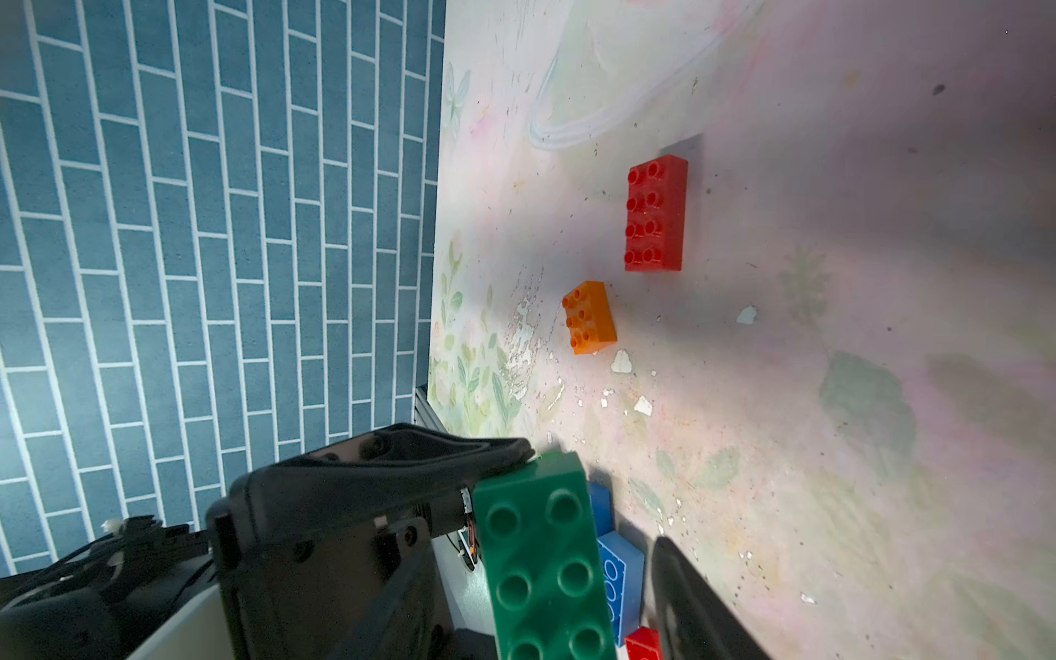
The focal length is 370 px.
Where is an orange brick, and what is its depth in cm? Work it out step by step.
Pixel: (588, 322)
Endpoints: (580, 285), (596, 351)
Size in pixels = √((596 − 580)² + (351 − 285)²) = 68 px
True size ≈ 5.1 cm
Depth = focal length × true size ÷ size in pixels = 370 × 5.1 ÷ 68 = 27.7 cm
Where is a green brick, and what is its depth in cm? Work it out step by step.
Pixel: (540, 557)
Endpoints: (487, 573), (598, 553)
Size in pixels = √((598 − 487)² + (573 − 553)²) = 113 px
True size ≈ 2.7 cm
Depth = focal length × true size ÷ size in pixels = 370 × 2.7 ÷ 113 = 8.8 cm
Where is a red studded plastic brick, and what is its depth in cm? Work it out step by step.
Pixel: (658, 177)
Endpoints: (627, 212), (684, 214)
Size in pixels = √((684 − 627)² + (214 − 212)²) = 57 px
True size ≈ 3.6 cm
Depth = focal length × true size ÷ size in pixels = 370 × 3.6 ÷ 57 = 23.4 cm
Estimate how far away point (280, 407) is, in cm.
65.7
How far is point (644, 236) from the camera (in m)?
0.244
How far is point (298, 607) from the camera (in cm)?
9.3
